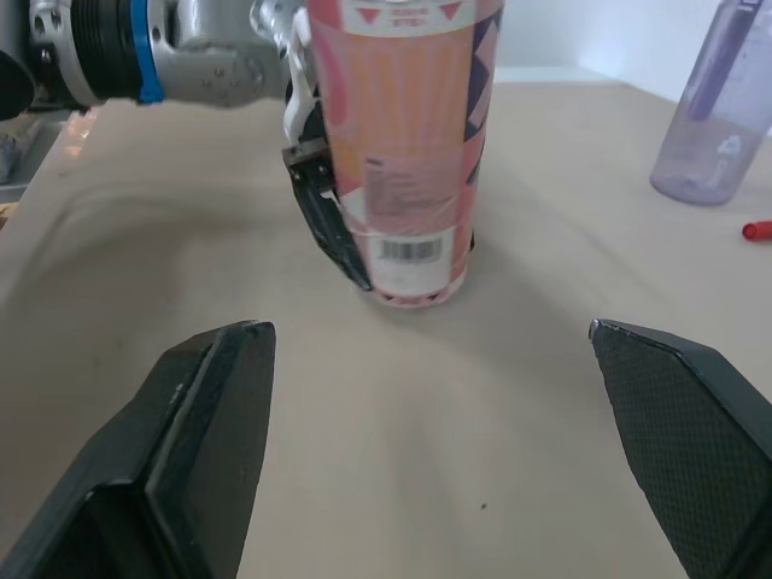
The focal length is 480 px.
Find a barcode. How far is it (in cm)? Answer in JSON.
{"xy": [425, 252], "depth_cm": 21.2}
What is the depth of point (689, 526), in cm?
7.0
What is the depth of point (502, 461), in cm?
18.0
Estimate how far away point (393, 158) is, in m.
0.178
